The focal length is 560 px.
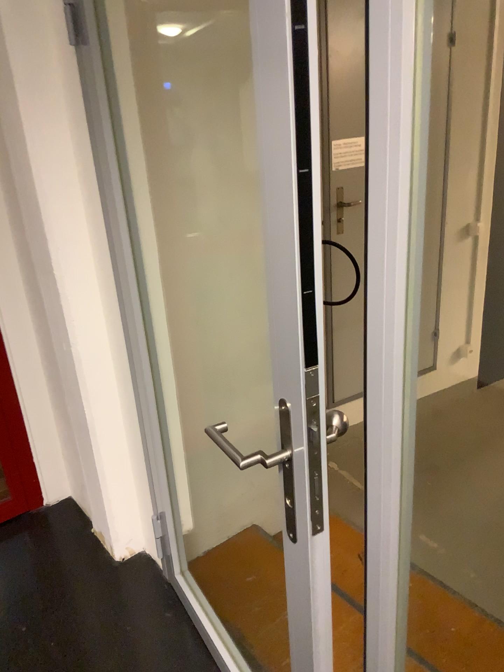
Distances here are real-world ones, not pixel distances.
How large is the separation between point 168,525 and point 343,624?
2.20 ft

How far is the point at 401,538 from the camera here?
3.31 ft

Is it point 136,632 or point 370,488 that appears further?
point 136,632

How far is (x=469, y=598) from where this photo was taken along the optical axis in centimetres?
222

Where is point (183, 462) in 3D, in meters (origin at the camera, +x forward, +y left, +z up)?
(2.05, 0.25, -0.49)

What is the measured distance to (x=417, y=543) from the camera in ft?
8.25

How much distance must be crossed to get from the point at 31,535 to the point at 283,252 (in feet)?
6.73

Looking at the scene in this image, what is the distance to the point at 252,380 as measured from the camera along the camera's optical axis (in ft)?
7.09

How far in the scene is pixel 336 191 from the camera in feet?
9.23

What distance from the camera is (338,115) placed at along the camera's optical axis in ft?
8.84

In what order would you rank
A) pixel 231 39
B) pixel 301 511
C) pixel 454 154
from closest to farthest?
pixel 301 511 < pixel 231 39 < pixel 454 154

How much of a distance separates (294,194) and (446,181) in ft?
9.11

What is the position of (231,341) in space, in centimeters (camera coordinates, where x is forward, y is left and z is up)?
(204, 7, -5)

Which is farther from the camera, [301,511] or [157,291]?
[157,291]

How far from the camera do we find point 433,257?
11.1 feet

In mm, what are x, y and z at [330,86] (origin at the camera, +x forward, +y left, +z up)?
(2658, -381, 1153)

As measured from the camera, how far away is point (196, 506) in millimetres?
2139

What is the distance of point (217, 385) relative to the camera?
2.05 m

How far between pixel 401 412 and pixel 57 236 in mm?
1234

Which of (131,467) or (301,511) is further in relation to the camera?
(131,467)

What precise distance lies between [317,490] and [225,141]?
126 centimetres

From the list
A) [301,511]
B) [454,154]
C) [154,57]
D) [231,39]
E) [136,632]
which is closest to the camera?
[301,511]

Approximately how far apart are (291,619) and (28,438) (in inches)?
66.0
